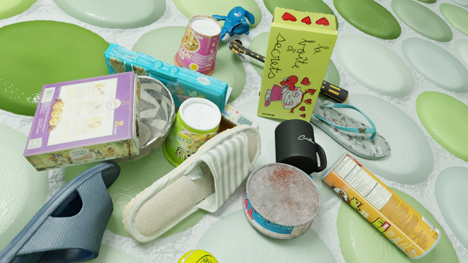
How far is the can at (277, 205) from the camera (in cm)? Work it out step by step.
Edge pixels: (242, 200), (320, 200)
Real size across the view ~ 13.6 cm
Size in the image = 320 - 242 = 78 px
Focal length ~ 340 px
Distance from the camera = focal length * real size / size in the image = 340 * 13.6 / 78 = 59.3 cm
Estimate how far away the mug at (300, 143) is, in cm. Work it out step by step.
Edge pixels: (304, 120), (304, 172)
Real size across the view ~ 10.2 cm
Size in the image = 172 - 120 = 52 px
Distance from the camera = focal length * real size / size in the image = 340 * 10.2 / 52 = 66.7 cm
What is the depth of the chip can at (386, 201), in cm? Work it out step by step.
Edge pixels: (332, 165), (431, 250)
Real size across the view ~ 24.9 cm
Size in the image = sqrt((431 - 332)**2 + (250 - 165)**2) = 130 px
Distance from the camera = focal length * real size / size in the image = 340 * 24.9 / 130 = 65.1 cm
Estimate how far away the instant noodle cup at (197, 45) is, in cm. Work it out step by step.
Edge pixels: (208, 15), (192, 70)
Real size across the view ~ 12.4 cm
Size in the image = sqrt((208 - 192)**2 + (70 - 15)**2) = 57 px
Distance from the camera = focal length * real size / size in the image = 340 * 12.4 / 57 = 74.0 cm
